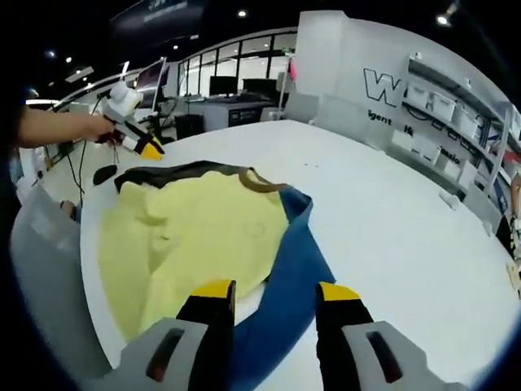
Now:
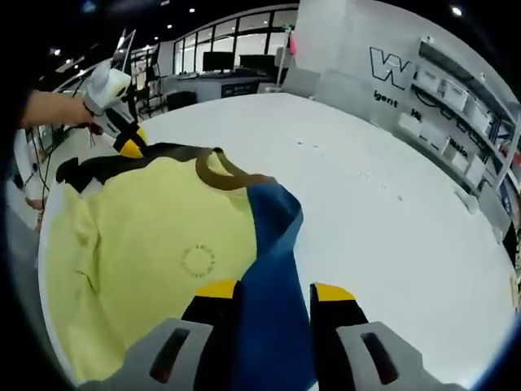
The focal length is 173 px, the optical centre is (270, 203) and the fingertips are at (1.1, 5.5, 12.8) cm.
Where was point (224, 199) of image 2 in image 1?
[263, 199]
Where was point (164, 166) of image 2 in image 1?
[214, 177]
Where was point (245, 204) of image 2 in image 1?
[278, 201]
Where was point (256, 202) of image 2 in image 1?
[286, 200]
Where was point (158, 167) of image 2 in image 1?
[210, 177]
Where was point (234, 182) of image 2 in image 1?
[269, 188]
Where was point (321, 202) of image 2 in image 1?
[326, 205]
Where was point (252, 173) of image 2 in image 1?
[278, 183]
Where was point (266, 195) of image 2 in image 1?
[292, 195]
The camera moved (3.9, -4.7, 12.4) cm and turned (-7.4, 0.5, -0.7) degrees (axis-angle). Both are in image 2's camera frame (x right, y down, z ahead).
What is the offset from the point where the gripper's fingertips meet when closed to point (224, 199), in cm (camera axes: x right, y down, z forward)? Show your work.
In image 1: (263, 199)
Lens distortion: small
Corrected for the turn = (263, 199) rotated by (7.4, -0.5, 0.7) degrees = (262, 176)
Parallax in x = 262 - 224 = 38 px
Pixels from centre = 262 - 270 = -8 px
Depth = (focal length · move right - pixels from centre · move ahead) / parallax = (173 · 3.9 - (-8) · 12.4) / 38 = (674.7 - (-99.2)) / 38 = 773.9 / 38 = 20.4 cm
Right of the camera ≈ -5.6 cm
Down from the camera ≈ -0.4 cm
Offset = (right, down, depth) - fingertips = (-5.6, -0.4, 20.4) - (1.1, 5.5, 12.8) = (-6.7, -5.9, 7.6) cm
Would closing now pinch that exact spot? no
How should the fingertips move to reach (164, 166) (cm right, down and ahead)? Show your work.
In image 1: (214, 177)
Lens distortion: too large to triangulate
Depth by eye ≈ 23.2 cm
Right of the camera ≈ -16.9 cm
Down from the camera ≈ -5.9 cm
Offset = (right, down, depth) - fingertips = (-16.9, -5.9, 23.2) - (1.1, 5.5, 12.8) = (-18.0, -11.4, 10.4) cm
Would closing now pinch that exact spot? no
